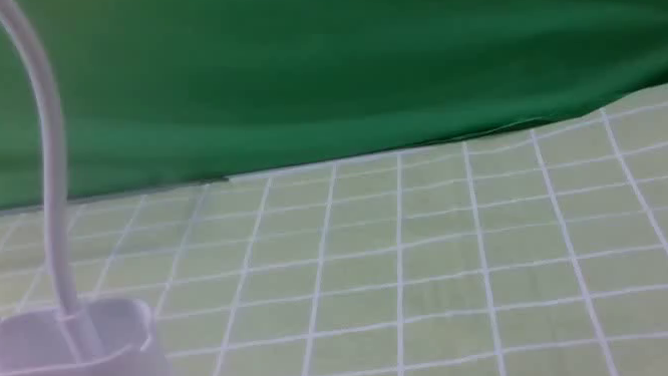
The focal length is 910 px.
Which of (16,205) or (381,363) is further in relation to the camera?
(16,205)

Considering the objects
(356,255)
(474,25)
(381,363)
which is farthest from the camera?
(474,25)

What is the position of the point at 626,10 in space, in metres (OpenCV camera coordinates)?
(0.171, -0.103, 0.535)

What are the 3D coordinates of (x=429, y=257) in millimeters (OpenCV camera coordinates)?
(47, 34, 443)

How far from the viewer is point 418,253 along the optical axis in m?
0.449

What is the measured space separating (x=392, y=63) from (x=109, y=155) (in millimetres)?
190

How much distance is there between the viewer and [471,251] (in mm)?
438

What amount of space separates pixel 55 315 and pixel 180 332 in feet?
0.390

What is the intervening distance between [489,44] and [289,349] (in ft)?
0.800

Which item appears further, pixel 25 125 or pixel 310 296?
pixel 25 125

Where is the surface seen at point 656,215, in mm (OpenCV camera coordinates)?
(154, 13, 428)

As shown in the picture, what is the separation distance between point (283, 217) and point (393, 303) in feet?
0.388

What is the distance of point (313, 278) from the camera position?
449 millimetres

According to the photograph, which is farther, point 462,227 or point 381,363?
point 462,227

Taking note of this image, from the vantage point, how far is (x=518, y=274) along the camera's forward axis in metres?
0.414

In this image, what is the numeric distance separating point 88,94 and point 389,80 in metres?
0.188

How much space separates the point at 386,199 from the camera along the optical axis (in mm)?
505

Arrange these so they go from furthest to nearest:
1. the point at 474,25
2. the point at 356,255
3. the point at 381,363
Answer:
the point at 474,25 → the point at 356,255 → the point at 381,363

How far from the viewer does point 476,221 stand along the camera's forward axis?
462 mm

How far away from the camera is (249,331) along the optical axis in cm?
41.8

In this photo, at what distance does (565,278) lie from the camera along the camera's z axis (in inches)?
15.83

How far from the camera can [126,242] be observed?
527 millimetres
